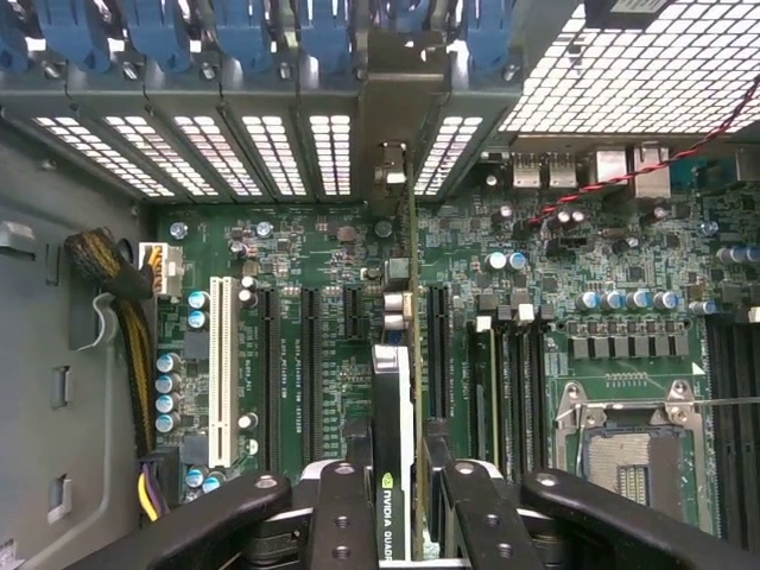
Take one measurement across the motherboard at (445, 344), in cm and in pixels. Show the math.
Real span ~ 27.4 cm
Endpoints: (158, 342), (709, 347)
Span in the image = sqrt((709 - 158)**2 + (347 - 342)**2) = 551 px
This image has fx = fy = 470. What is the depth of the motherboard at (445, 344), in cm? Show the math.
Distance from the camera = focal length * real span / span in the image = 470 * 27.4 / 551 = 23.4 cm
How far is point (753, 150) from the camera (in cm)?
21.9
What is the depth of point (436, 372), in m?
0.226
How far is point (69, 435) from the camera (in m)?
0.167
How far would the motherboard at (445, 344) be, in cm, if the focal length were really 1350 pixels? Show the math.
Distance from the camera = focal length * real span / span in the image = 1350 * 27.4 / 551 = 67.1 cm
